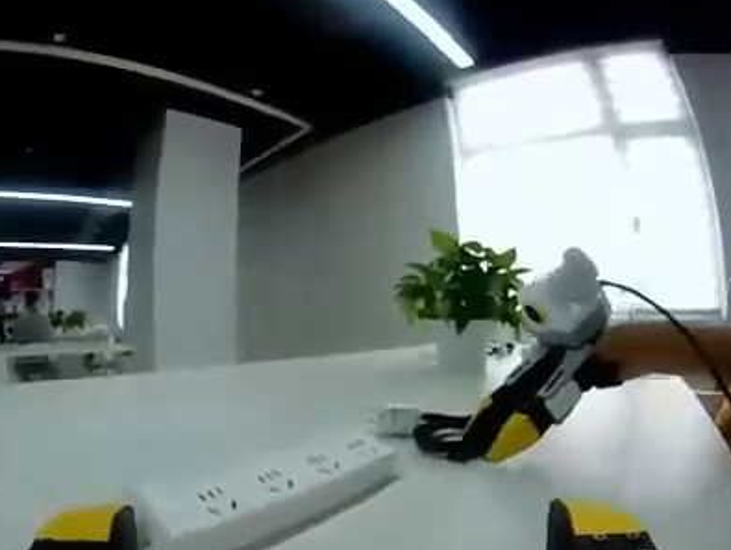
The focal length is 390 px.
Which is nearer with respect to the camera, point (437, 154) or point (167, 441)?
point (167, 441)

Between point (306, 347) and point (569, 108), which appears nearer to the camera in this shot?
point (569, 108)

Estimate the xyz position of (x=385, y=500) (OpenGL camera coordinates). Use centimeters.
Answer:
(1.8, -16.2, -25.1)

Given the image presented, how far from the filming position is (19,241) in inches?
137.64

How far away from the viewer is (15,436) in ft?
0.98

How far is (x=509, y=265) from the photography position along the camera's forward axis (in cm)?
99.8

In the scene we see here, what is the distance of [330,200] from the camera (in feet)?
10.82

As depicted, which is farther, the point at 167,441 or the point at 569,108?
the point at 569,108

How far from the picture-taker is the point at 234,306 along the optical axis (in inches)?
123.64

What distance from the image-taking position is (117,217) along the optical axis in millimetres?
4546

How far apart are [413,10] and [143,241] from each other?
253.3 centimetres

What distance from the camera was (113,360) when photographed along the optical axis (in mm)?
2572

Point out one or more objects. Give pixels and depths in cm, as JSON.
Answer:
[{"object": "potted plant", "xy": [463, 297], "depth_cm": 95.8}, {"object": "small white charger", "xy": [398, 417], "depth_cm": 40.9}, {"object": "white power strip", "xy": [269, 497], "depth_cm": 20.4}]

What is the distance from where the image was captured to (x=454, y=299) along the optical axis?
0.95 m

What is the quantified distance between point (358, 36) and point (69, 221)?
425.2 cm

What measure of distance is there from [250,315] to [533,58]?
3423 mm

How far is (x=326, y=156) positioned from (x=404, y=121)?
0.81 m

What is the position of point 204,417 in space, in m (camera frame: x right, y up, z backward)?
(-0.222, -0.193, -0.482)
